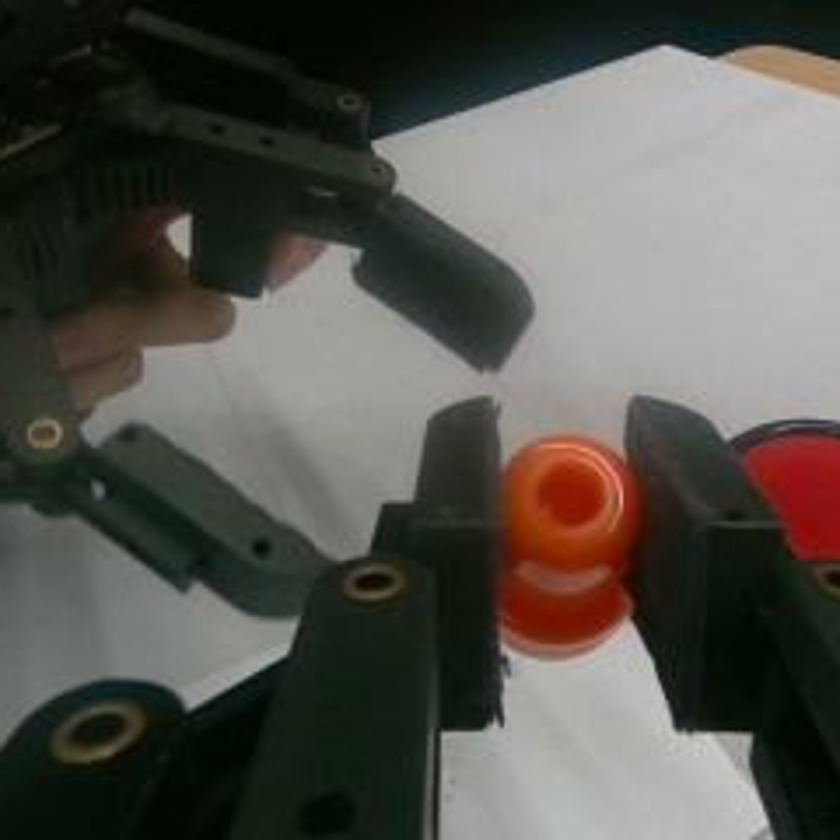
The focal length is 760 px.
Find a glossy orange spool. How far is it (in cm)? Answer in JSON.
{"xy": [572, 498], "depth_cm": 9.4}
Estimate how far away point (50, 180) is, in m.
0.137
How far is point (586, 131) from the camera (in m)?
0.463
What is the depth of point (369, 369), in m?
0.312
